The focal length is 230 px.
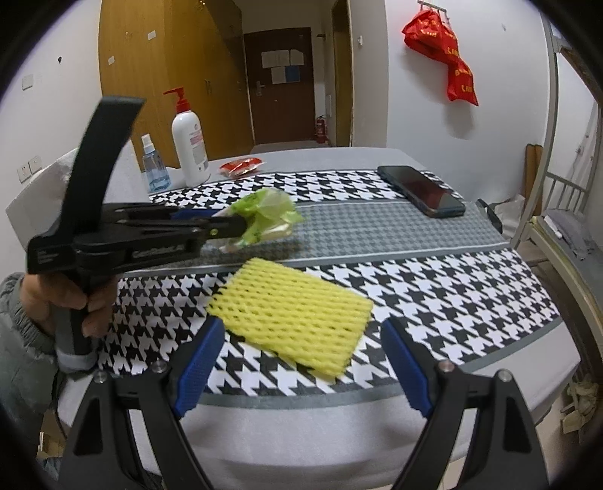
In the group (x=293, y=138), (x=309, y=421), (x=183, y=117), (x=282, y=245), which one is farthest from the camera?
(x=293, y=138)

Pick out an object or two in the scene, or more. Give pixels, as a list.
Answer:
- yellow foam net (290, 312)

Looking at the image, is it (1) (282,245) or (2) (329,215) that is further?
(2) (329,215)

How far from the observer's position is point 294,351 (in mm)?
138

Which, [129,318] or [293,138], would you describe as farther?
[293,138]

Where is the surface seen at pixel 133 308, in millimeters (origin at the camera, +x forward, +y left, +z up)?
(181, 168, -51)

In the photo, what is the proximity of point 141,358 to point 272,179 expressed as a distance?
0.327m

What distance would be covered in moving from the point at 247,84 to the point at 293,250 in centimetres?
389.4

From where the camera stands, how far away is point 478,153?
1140 mm

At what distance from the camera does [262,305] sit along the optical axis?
16.7 cm

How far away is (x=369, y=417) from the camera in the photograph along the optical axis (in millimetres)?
110

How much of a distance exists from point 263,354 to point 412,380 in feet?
0.344

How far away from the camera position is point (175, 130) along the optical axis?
315 mm

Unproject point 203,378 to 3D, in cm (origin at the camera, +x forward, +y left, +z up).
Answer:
(8.2, 4.2, -5.2)

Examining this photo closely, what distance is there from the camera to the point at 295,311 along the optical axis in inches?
6.25

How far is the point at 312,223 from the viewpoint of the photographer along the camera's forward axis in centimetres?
26.6

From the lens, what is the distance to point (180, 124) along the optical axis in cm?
31.3

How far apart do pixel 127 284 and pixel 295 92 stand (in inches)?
151.31
